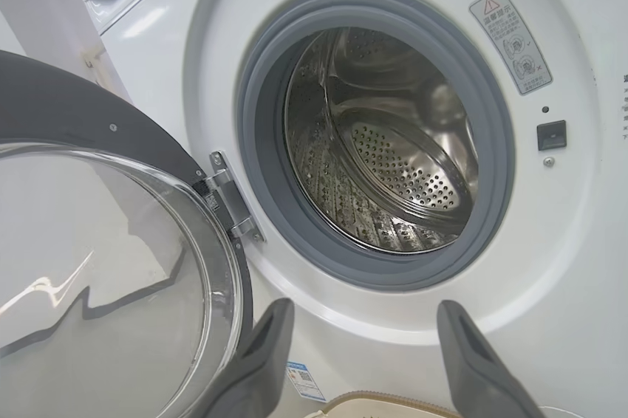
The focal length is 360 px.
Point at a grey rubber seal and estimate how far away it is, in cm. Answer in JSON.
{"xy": [376, 9], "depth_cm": 29.5}
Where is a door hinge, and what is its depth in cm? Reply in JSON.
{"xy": [216, 187], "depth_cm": 46.9}
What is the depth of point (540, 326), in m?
0.371
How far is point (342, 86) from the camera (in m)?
0.650
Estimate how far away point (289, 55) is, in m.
0.385
